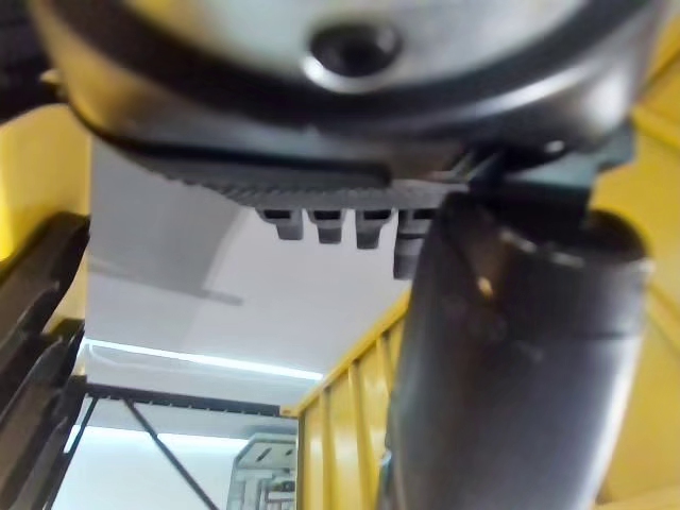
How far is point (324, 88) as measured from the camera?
43mm

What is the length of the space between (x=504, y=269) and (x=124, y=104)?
0.194ft

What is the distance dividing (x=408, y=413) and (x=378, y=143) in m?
0.050

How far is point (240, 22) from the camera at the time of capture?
0.129 ft

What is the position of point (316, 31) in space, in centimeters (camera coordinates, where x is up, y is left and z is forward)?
(3.0, 0.5, 3.9)

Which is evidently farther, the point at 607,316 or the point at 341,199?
the point at 341,199

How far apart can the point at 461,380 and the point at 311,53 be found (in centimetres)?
5.2

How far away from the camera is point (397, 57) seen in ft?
0.132

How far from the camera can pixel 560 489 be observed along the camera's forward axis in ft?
0.159

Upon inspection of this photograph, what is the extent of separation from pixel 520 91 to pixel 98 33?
55mm

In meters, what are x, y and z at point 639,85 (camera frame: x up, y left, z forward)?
(0.025, -0.038, 0.042)

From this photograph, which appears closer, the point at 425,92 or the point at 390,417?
the point at 425,92

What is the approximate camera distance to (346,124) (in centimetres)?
4.5

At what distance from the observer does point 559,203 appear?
0.155ft

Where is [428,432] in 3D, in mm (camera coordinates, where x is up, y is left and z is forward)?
(-29, -14, 58)

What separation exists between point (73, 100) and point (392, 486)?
9.3 centimetres

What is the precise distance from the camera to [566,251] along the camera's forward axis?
1.64 inches

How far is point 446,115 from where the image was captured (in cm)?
4.3

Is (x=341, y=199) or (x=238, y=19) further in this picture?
(x=341, y=199)

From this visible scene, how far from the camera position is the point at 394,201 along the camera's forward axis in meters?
0.064
